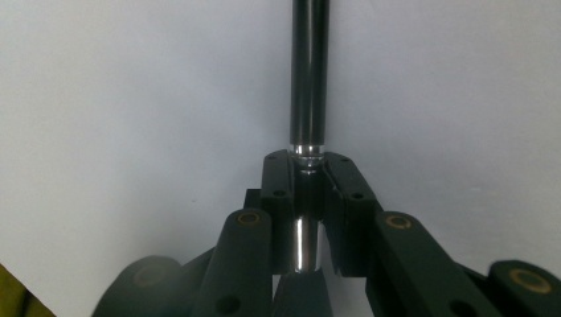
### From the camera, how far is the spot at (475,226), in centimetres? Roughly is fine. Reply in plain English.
From where the picture was taken, the spot at (475,226) is about 10 centimetres away.

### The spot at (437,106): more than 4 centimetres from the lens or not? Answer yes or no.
yes

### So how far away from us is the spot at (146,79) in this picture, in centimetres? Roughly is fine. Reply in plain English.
Looking through the camera, the spot at (146,79) is about 11 centimetres away.

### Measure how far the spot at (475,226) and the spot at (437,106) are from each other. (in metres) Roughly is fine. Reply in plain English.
From the spot at (475,226) to the spot at (437,106) it is 0.05 metres.

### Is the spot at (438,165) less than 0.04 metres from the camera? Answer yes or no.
no

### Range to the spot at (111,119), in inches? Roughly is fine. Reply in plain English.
Relative to the camera, the spot at (111,119) sits at a depth of 5 inches.

